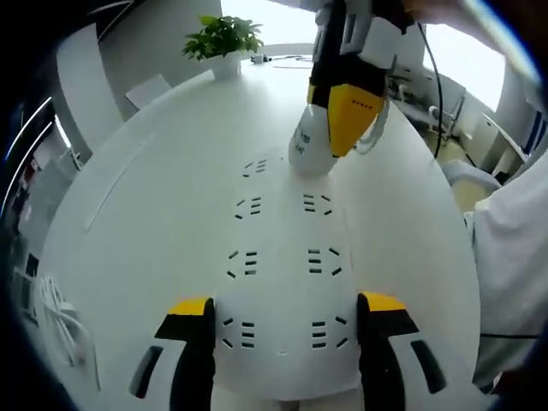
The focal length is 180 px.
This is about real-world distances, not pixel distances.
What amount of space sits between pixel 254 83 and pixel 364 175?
50.8 cm

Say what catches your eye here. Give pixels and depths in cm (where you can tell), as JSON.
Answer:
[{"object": "white charger", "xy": [306, 147], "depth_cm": 13.4}, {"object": "potted plant", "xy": [224, 38]}, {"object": "white desk", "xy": [171, 171], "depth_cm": 22.8}, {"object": "long thin white bar", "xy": [116, 184]}, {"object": "coiled white cable", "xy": [56, 312]}, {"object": "white power strip", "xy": [282, 257], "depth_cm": 10.6}]

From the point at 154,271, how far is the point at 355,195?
21.5 centimetres

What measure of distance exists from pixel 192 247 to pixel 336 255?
126 millimetres

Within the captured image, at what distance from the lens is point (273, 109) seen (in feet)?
1.022

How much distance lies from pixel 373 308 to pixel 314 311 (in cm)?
3.3

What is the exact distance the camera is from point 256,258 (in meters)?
0.108

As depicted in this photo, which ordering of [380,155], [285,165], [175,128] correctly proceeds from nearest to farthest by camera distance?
[285,165] < [380,155] < [175,128]

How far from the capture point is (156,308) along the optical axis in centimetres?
11.9

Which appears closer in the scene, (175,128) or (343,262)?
(343,262)

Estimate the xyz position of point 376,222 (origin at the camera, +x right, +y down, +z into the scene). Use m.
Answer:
(0.087, 0.007, 0.152)

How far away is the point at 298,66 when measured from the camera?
0.657 metres

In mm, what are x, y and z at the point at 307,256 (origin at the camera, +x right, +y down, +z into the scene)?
(15, 25, 107)

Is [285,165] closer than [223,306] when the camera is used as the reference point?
No

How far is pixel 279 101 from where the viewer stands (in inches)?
13.28

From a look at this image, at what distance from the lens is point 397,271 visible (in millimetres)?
123

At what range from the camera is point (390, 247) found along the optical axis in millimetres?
136

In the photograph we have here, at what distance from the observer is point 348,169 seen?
0.194m
